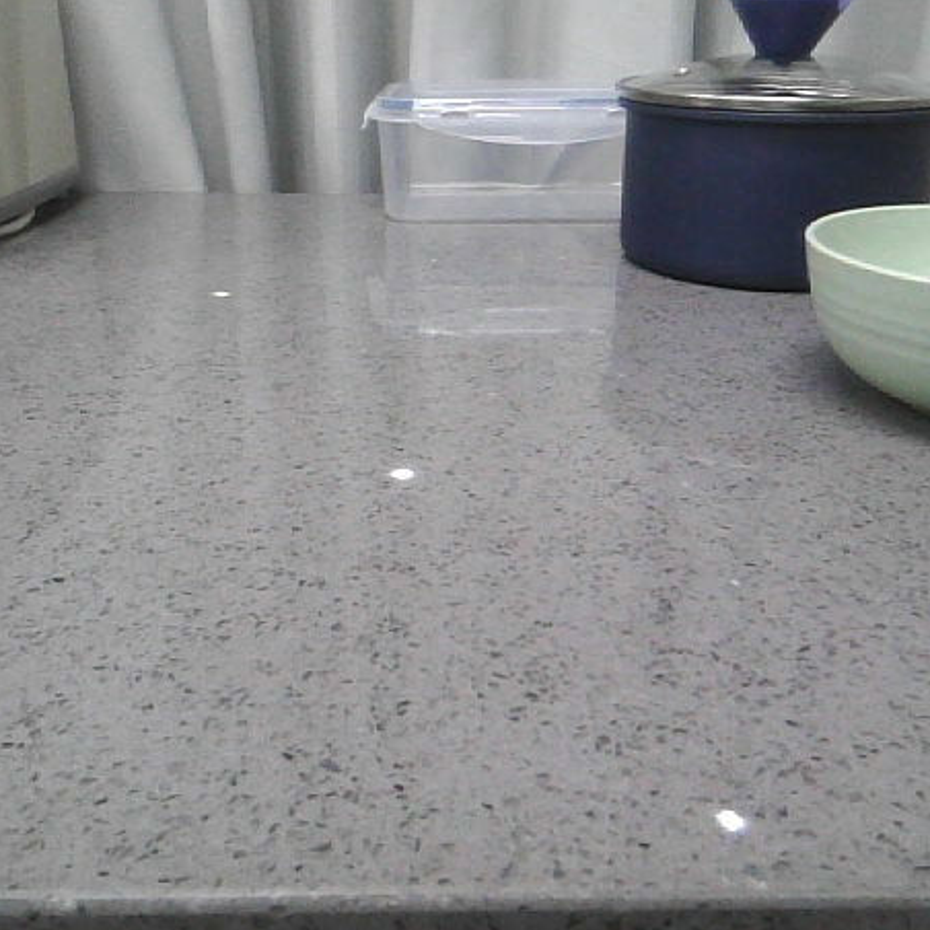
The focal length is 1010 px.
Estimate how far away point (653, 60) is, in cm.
72.2
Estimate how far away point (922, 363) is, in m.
0.317
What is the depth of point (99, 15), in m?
0.695
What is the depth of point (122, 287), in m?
0.769
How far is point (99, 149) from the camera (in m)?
0.738
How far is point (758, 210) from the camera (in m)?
0.483
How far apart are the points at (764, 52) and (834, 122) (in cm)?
8.2
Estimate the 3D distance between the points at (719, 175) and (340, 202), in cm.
36.7
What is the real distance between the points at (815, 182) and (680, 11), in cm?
29.6
